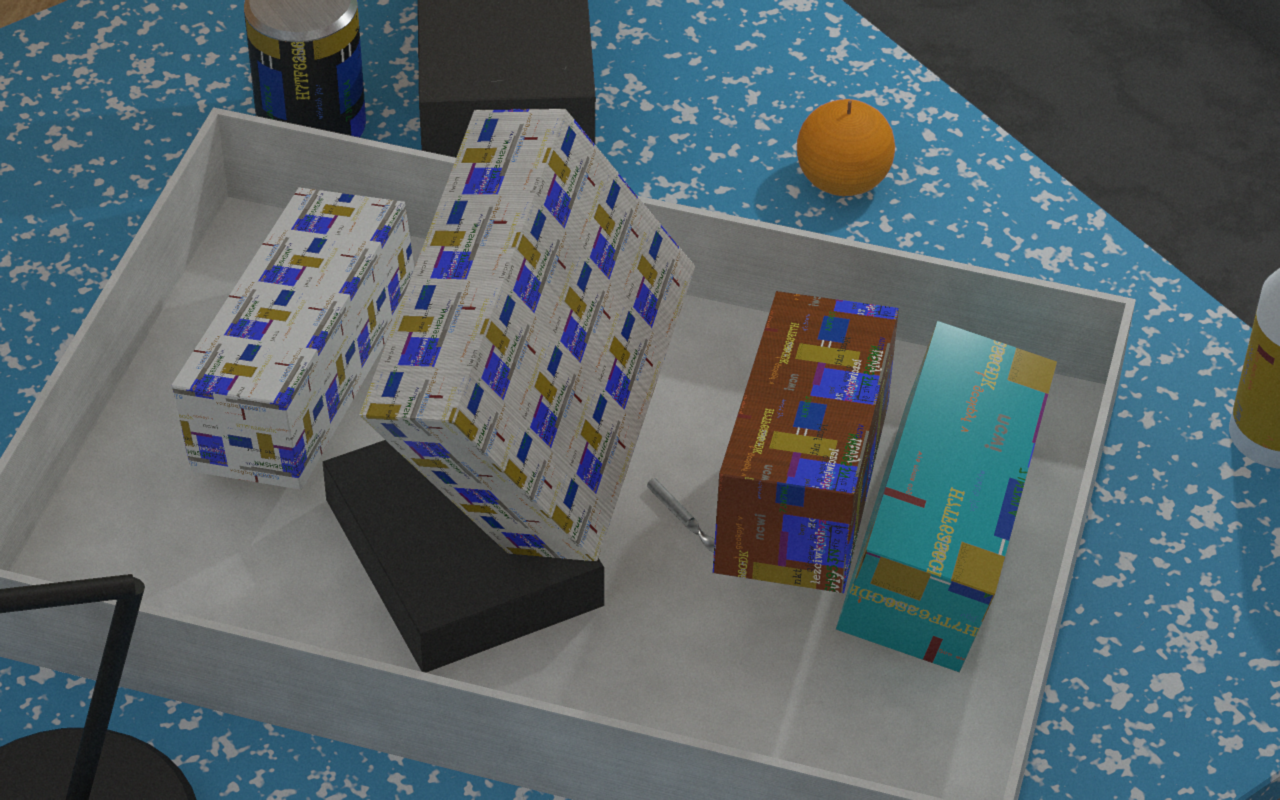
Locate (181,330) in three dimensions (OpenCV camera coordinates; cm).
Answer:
(-29.0, -4.4, 178.7)

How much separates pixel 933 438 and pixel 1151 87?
4.994 feet

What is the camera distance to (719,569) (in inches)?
61.19

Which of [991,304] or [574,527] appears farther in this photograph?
[991,304]

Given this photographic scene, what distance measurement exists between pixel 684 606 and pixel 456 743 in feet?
0.566

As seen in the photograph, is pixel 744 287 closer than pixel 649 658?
No

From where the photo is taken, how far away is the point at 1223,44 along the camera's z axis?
3098 mm

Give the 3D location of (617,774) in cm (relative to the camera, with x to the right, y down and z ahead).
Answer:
(-1.2, 20.1, 151.9)

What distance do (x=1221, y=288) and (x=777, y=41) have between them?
0.979 meters

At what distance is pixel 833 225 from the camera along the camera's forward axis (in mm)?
1867

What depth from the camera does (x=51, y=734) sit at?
155.1 cm

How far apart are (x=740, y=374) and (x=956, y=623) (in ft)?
0.860

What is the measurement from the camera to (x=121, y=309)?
1731 mm

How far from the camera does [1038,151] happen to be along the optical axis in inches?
117.05

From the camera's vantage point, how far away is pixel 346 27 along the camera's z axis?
1.838m

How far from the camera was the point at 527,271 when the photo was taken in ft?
4.968

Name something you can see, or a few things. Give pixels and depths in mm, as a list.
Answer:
- box (531, 335): 1520 mm

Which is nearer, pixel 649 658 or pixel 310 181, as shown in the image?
pixel 649 658
